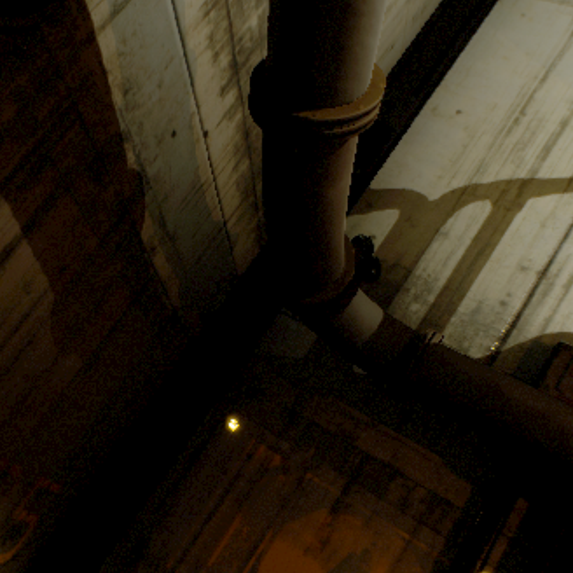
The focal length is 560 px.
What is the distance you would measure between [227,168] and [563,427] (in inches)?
124

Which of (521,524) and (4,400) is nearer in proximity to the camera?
(4,400)

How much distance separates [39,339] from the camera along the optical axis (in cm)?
334

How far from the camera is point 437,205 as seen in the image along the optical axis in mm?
6382

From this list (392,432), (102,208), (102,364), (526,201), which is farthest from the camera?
(526,201)

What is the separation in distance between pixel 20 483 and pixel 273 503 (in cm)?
223

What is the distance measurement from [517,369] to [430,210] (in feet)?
6.16

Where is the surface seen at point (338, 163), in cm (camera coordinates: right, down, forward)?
(23, -60, 312)

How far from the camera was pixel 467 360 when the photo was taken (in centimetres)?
470

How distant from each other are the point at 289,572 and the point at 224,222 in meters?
3.06

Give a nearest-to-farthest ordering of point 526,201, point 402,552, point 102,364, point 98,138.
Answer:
point 98,138 → point 102,364 → point 402,552 → point 526,201

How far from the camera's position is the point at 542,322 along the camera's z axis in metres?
5.65

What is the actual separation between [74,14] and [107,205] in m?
1.06

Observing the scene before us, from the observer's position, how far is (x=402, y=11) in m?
6.57

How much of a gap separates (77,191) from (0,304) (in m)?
0.78

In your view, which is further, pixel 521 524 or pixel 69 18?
pixel 521 524

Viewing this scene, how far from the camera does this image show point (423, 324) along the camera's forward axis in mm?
5695

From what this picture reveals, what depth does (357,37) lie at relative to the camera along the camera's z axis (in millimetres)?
2654

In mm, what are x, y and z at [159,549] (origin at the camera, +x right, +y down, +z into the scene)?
(-1133, 2380, 4646)

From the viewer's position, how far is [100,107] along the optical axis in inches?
121

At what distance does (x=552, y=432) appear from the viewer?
14.3 feet

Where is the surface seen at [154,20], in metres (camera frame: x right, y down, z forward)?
(-0.74, -1.41, 3.22)

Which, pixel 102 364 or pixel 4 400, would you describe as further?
pixel 102 364
